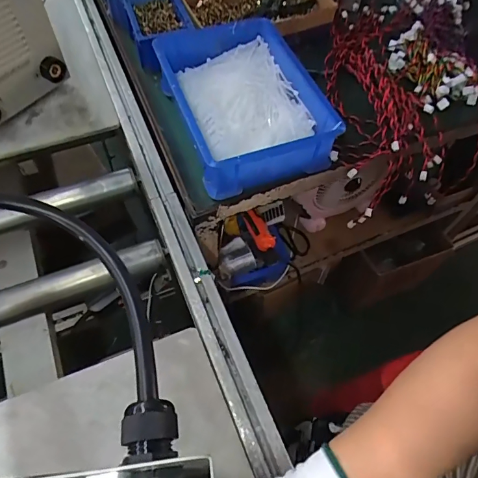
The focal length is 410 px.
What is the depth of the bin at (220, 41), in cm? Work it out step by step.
Endpoints: (218, 25), (283, 180)
True size ≈ 26.8 cm
Apparent size = sqrt((283 - 218)^2 + (180 - 25)^2) = 168 px
Distance from the camera = focal length * true size / apparent size = 410 * 26.8 / 168 = 65.4 cm
